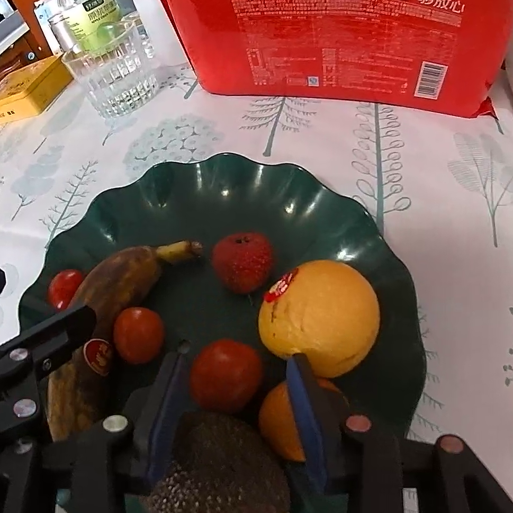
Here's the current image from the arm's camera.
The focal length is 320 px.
The small mandarin at x=278, y=422 is fixed. To meet it, should the yellow tin at x=22, y=91 go farther from the camera or closer to the camera? Select one of those two.
A) farther
B) closer
B

Is the width of the lychee at x=241, y=254 too great for fingers that open to 6.4 cm?
A) No
B) Yes
A

With the wrist camera held in place, toward which side should the tomato at x=64, y=286 be moved to centre it horizontally in the image?
A) left
B) right
B

For a robot that picked up the dark green wavy plate at x=213, y=183, which way would it carry it to reach the yellow tin at x=22, y=91, left or right in the frame?
A) right
B) left
B

Compared with the tomato at x=64, y=286, which side is the small mandarin at x=278, y=422 on in the image, left or right?
A) right
B) left
A

If the gripper picked up the yellow tin at x=22, y=91, would it bring it closer to the camera or farther from the camera to place it at the tomato at x=64, y=286?
A) farther
B) closer
B

In the wrist camera image, does the avocado at x=218, y=485 need to be moved right or left to be at the yellow tin at x=22, y=91?
A) right
B) left
B

